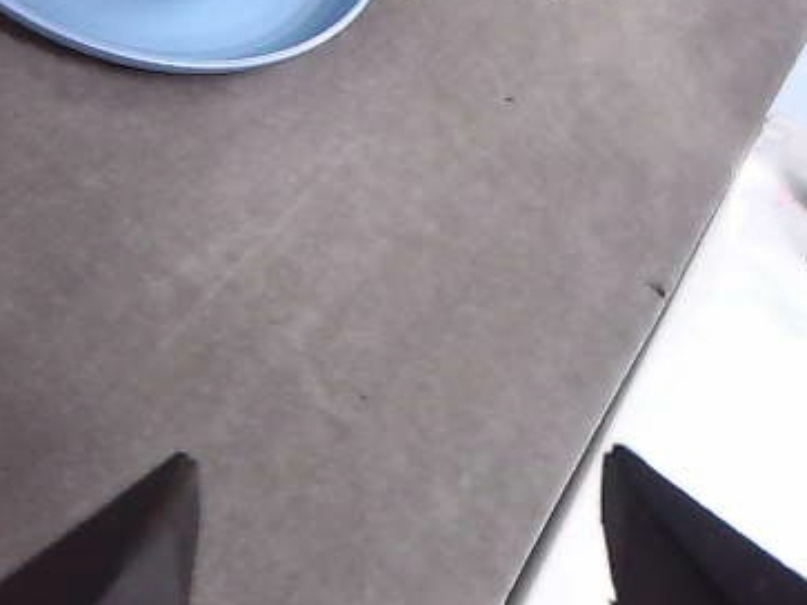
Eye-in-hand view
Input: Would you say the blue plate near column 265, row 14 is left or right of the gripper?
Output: left
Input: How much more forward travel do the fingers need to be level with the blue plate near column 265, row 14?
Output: 30.6 centimetres
